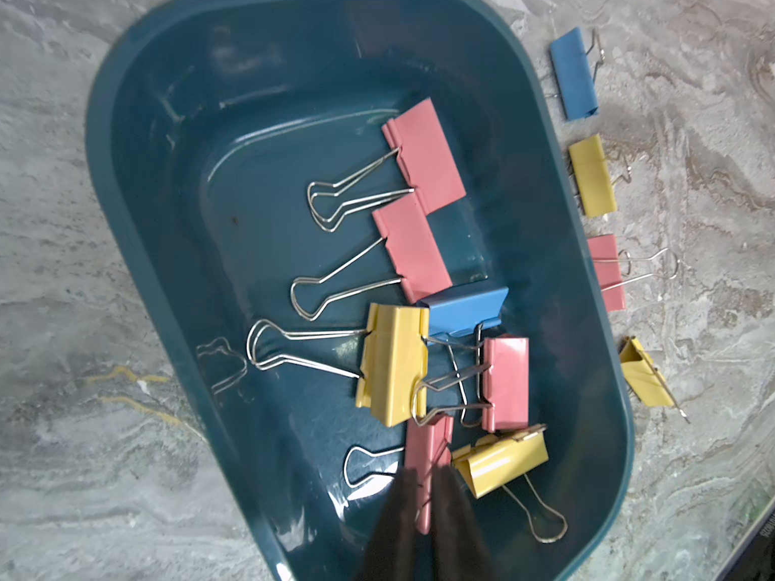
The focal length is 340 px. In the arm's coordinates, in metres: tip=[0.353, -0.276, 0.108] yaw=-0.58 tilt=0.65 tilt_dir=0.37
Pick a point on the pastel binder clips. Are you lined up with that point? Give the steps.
Pastel binder clips: at (393, 363)
Where the gripper would land if lowered vertically: (360, 403)
Error right in the image ~ 0.009 m
Error up in the image ~ 0.020 m
Image right, in the arm's axes = (cos(yaw), sin(yaw)) = (cos(-0.58), sin(-0.58)) = (0.836, -0.548)
Image up, in the arm's axes = (-sin(yaw), cos(yaw)) = (0.548, 0.836)
Move = error right * image right + error up * image up = 0.009 * (0.836, -0.548) + 0.020 * (0.548, 0.836) = (0.018, 0.012) m
Goal = tip + move = (0.353, -0.276) + (0.018, 0.012) = (0.371, -0.264) m
Length of the move = sqrt(0.018**2 + 0.012**2) = 0.022 m
Lined up (within 0.02 m)? 0.022 >= 0.02, so no
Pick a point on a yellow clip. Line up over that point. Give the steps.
Yellow clip: at (503, 461)
Where the gripper would land if lowered vertically: (360, 403)
Error right in the image ~ 0.077 m
Error up in the image ~ -0.036 m
Image right, in the arm's axes = (cos(yaw), sin(yaw)) = (cos(-0.58), sin(-0.58)) = (0.836, -0.548)
Image up, in the arm's axes = (-sin(yaw), cos(yaw)) = (0.548, 0.836)
Move = error right * image right + error up * image up = 0.077 * (0.836, -0.548) + (-0.036) * (0.548, 0.836) = (0.045, -0.072) m
Goal = tip + move = (0.353, -0.276) + (0.045, -0.072) = (0.398, -0.348) m
Length of the move = sqrt(0.045**2 + (-0.072)**2) = 0.085 m
Already lined up (within 0.02 m)? 0.085 >= 0.02, so no
